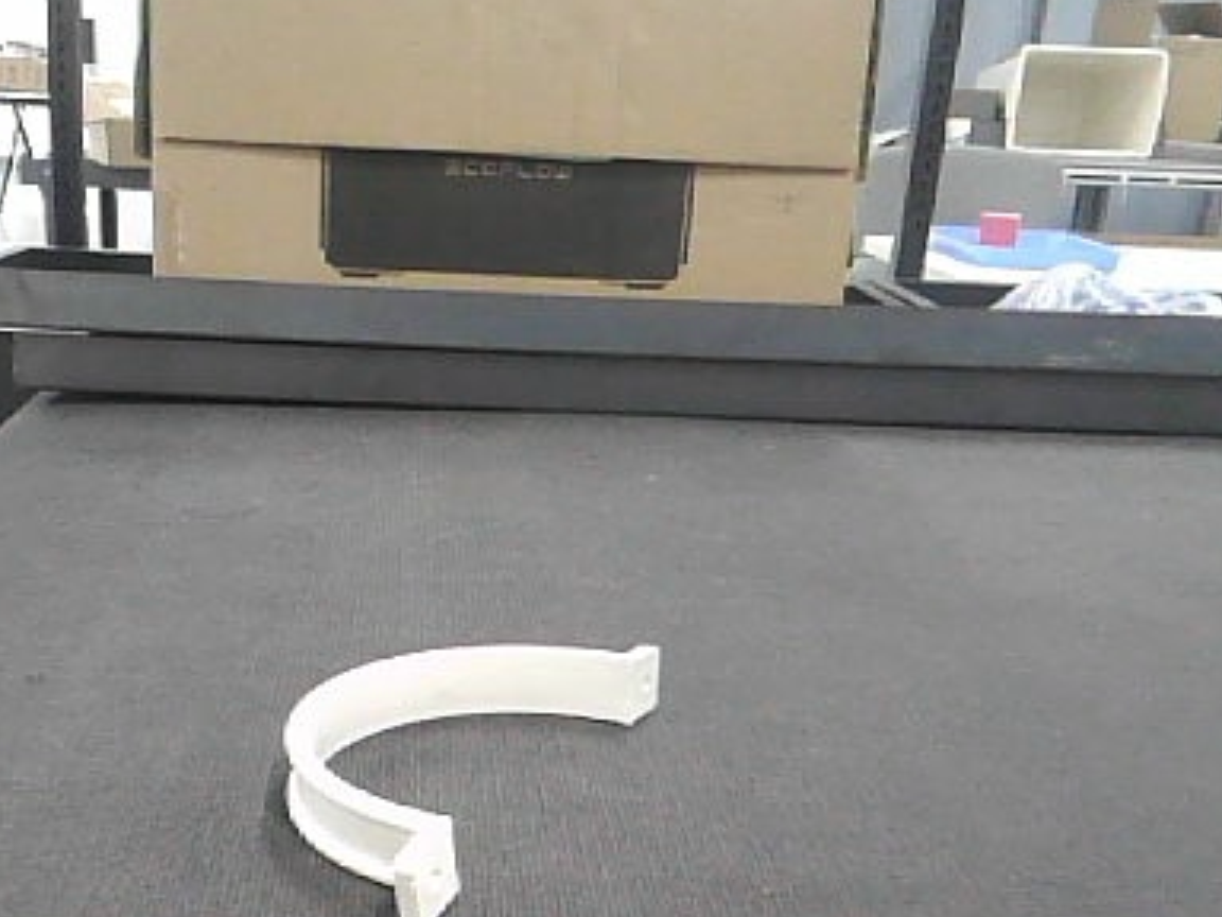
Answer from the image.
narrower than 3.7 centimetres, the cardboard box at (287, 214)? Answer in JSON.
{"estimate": false}
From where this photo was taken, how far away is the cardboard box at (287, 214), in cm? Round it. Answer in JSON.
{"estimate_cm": 106}
